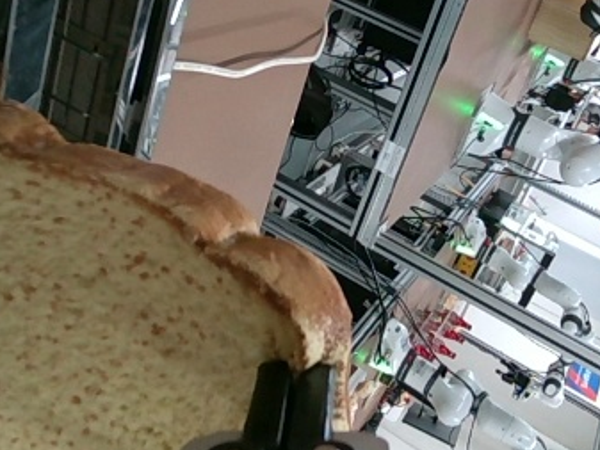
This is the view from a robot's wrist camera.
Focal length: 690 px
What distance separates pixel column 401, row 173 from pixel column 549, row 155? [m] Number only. 0.728
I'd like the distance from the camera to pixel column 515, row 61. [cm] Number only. 216.4
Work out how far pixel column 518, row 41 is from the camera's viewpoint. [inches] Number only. 81.3
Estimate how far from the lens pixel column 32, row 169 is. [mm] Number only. 174
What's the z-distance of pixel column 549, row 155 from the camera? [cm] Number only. 204.7
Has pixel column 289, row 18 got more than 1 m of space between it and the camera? nope
